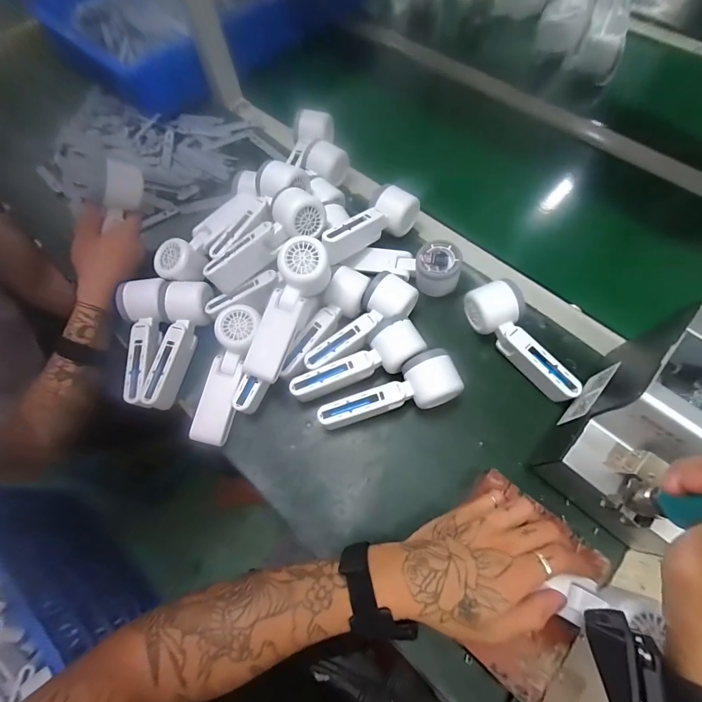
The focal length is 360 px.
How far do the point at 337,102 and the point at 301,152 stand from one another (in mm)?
539

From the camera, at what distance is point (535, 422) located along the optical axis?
0.420 metres

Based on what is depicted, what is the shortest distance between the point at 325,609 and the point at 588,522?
286 mm

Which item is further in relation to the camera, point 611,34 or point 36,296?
point 611,34

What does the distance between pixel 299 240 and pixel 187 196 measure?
28.3 centimetres

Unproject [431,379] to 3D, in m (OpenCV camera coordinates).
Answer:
(0.089, 0.032, 0.398)

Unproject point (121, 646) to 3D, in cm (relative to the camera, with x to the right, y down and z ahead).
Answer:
(-18.2, 23.4, 28.2)

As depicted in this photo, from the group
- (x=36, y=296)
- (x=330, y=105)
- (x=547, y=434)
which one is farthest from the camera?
(x=330, y=105)

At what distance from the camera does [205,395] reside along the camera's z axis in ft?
1.402

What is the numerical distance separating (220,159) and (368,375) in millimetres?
439

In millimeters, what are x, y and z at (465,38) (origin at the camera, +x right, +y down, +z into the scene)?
(258, -705, 805)

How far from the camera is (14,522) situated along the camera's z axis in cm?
70.1

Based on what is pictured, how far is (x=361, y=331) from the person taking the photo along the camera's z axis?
0.433m

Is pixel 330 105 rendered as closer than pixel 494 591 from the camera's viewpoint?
No

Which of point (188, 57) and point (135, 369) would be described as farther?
point (188, 57)

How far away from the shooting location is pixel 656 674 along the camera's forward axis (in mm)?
242

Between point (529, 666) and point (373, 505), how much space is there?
18.5cm

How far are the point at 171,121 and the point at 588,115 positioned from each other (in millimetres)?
786

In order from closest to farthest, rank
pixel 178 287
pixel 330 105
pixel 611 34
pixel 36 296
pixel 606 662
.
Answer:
pixel 606 662
pixel 178 287
pixel 36 296
pixel 611 34
pixel 330 105

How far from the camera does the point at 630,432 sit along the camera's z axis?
1.100ft

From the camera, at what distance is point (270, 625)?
293 millimetres

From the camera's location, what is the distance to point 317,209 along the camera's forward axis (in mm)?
440

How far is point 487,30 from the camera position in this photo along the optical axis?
0.779m
